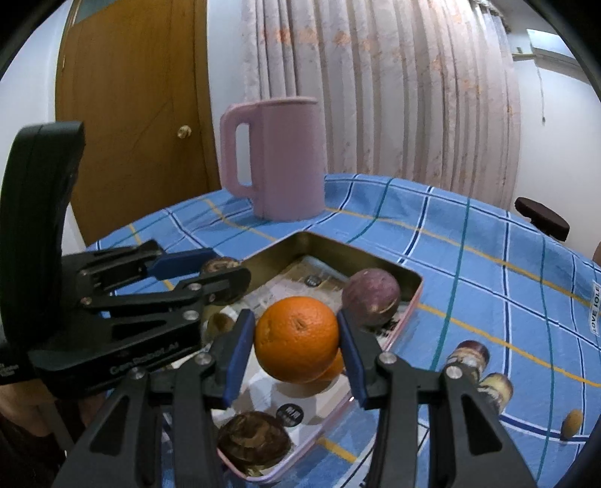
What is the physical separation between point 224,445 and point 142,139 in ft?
3.597

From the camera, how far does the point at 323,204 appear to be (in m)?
0.431

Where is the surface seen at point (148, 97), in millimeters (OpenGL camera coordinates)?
(-631, 695, -663)

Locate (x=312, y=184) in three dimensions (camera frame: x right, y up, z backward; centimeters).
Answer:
(3.3, 12.7, -38.6)

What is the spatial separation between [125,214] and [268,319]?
108.3 cm

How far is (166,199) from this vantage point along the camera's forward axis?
93.3 cm

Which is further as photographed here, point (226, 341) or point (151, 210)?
point (151, 210)

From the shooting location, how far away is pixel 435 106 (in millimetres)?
917

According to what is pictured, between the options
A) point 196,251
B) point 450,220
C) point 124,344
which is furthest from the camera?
point 450,220

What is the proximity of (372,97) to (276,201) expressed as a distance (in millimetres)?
965

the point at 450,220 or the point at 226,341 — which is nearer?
the point at 226,341

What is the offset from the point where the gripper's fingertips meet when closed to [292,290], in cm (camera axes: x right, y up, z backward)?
(-0.2, 0.1, -11.4)

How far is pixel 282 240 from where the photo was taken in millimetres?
246

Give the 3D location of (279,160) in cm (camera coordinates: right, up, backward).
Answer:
(-2.3, 15.7, -35.3)

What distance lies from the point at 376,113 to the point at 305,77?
0.435 m

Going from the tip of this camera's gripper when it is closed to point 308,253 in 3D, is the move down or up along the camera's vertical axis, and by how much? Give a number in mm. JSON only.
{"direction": "up", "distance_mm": 40}

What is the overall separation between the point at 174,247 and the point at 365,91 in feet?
3.632

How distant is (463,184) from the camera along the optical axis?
129.6 centimetres

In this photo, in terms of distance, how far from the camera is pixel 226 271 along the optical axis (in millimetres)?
143

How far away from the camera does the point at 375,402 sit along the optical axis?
64 millimetres

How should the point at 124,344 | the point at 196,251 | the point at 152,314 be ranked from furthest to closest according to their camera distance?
1. the point at 196,251
2. the point at 152,314
3. the point at 124,344

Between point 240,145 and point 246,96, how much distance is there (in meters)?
0.223

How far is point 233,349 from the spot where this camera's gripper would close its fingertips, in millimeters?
51

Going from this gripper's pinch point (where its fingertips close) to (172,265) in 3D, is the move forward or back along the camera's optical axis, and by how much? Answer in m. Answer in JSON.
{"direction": "forward", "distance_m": 0.022}

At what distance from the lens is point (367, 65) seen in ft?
2.588

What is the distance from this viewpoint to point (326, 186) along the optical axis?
47.5 cm

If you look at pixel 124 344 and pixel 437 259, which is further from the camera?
pixel 437 259
